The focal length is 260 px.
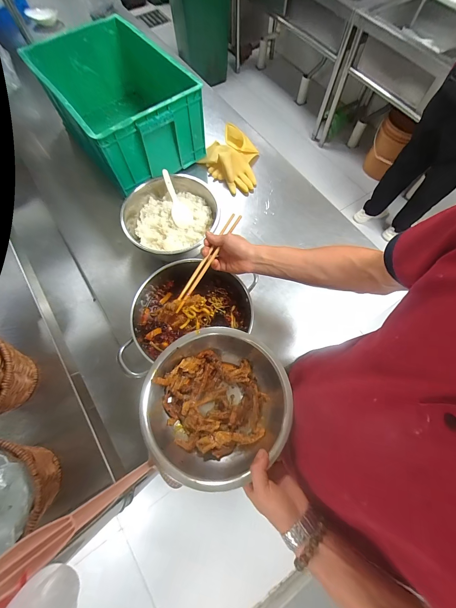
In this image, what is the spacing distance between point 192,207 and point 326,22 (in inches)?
86.91

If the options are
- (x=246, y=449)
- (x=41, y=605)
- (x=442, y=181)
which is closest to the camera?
(x=41, y=605)

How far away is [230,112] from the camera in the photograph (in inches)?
41.14

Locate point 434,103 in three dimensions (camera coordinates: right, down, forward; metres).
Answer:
(1.099, -1.069, 1.365)

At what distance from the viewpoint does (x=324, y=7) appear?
1.763 metres

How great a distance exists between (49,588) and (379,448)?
0.279m

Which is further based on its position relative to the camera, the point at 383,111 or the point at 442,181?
the point at 383,111

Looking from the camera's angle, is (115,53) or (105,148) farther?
(115,53)

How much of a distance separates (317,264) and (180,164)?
68.3 centimetres

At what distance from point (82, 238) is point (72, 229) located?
0.075 metres

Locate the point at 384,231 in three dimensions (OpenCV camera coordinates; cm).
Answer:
(115.1, -53.8, 189.0)

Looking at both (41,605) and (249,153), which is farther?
(249,153)

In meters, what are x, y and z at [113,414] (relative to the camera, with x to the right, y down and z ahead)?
(-0.287, 0.277, 0.642)

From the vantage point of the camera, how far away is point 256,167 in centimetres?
92.5

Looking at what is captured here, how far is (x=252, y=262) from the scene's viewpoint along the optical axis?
0.522 meters

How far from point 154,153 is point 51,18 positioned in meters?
1.428

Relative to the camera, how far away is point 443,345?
22.6 centimetres

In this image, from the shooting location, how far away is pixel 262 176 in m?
0.903

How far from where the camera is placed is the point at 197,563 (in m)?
1.140

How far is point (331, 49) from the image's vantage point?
6.665 feet

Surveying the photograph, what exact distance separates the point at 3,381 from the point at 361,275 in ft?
1.789

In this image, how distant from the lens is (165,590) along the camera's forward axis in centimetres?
106.7

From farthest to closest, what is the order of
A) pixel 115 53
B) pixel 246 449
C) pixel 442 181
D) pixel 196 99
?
pixel 442 181
pixel 115 53
pixel 196 99
pixel 246 449
